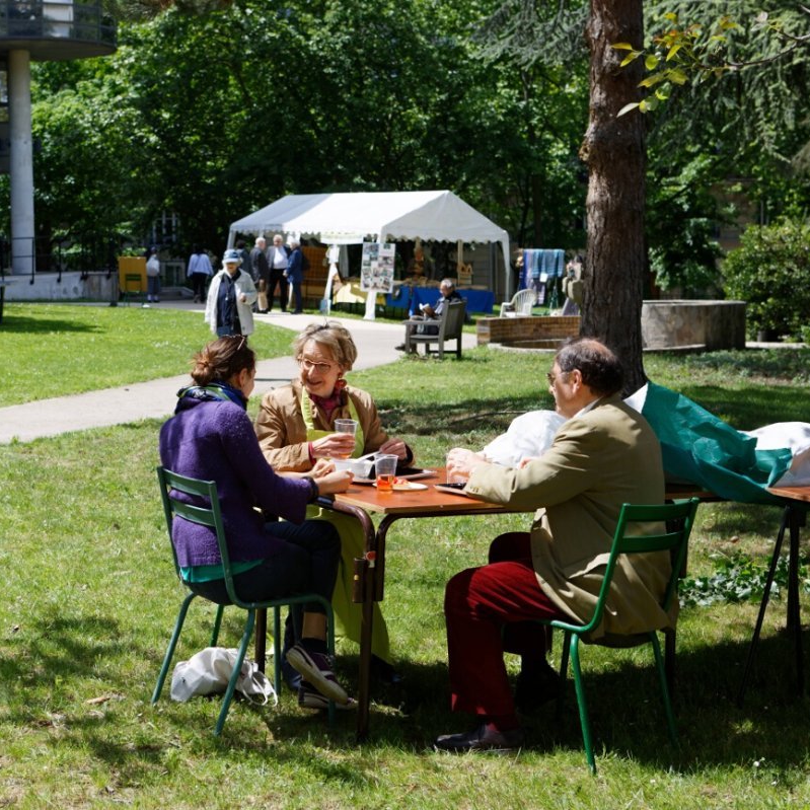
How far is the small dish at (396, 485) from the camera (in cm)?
558.6
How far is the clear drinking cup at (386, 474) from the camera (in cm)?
553.5
